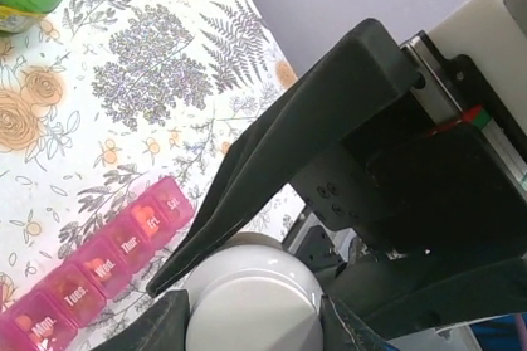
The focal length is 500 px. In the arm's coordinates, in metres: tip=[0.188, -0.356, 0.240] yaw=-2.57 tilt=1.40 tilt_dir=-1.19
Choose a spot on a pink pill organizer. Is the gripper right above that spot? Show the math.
Pink pill organizer: pixel (8, 346)
Spot straight below the gripper: (254, 307)
Error right in the picture ≈ 0.006 m (measured in the arm's xy plane; from this camera angle, the point appears left of the landing spot)
Error up in the picture ≈ 0.019 m (measured in the arm's xy plane; from this camera angle, the point appears below the landing spot)
Picture right, in the arm's axes = (cos(yaw), sin(yaw)) = (cos(-2.57), sin(-2.57)) = (-0.841, -0.541)
Picture up, in the arm's axes = (-sin(yaw), cos(yaw)) = (0.541, -0.841)
Move = error right · picture right + error up · picture up = 0.006 · (-0.841, -0.541) + 0.019 · (0.541, -0.841) = (0.005, -0.019) m
New position = tip + move = (0.188, -0.356) + (0.005, -0.019) = (0.193, -0.375) m
Length of the move = √(0.005² + (-0.019)²) = 0.01965 m
Lined up (within 0.02 m)? 0.01965 < 0.02, so yes
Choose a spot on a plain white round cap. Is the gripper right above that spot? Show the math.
Plain white round cap: pixel (253, 337)
Spot straight below the gripper: (254, 307)
Error right in the picture ≈ -0.008 m
Error up in the picture ≈ -0.012 m
Picture right, in the arm's axes = (cos(yaw), sin(yaw)) = (cos(-2.57), sin(-2.57)) = (-0.841, -0.541)
Picture up, in the arm's axes = (-sin(yaw), cos(yaw)) = (0.541, -0.841)
Move = error right · picture right + error up · picture up = -0.008 · (-0.841, -0.541) + (-0.012) · (0.541, -0.841) = (0.000, 0.014) m
New position = tip + move = (0.188, -0.356) + (0.000, 0.014) = (0.188, -0.342) m
Length of the move = √(0.000² + 0.014²) = 0.014 m
Lined up (within 0.02 m)? 0.014 < 0.02, so yes
